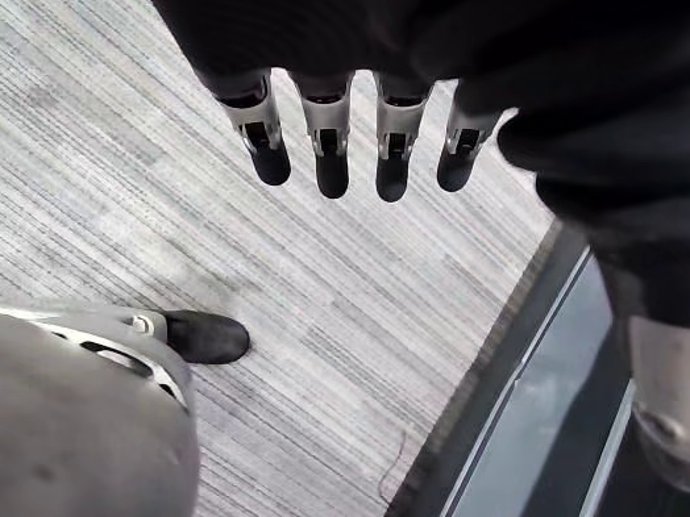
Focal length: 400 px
- sensor-to-floor at (117, 129) distance: 22.7 inches
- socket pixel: No socket in this image
